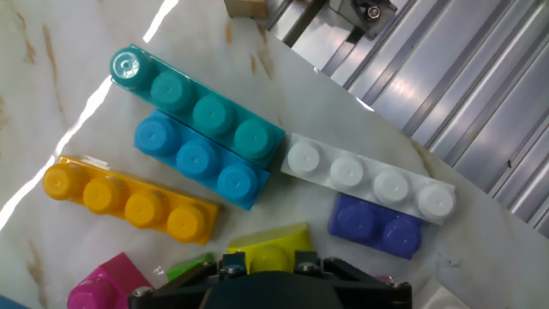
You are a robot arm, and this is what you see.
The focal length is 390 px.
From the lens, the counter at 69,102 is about 31 centimetres away.
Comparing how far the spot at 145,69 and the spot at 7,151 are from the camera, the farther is the spot at 7,151.
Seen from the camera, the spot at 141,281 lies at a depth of 30 centimetres.
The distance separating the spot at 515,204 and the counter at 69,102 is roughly 36 centimetres.
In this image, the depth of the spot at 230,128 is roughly 26 centimetres.
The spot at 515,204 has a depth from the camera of 31 centimetres.
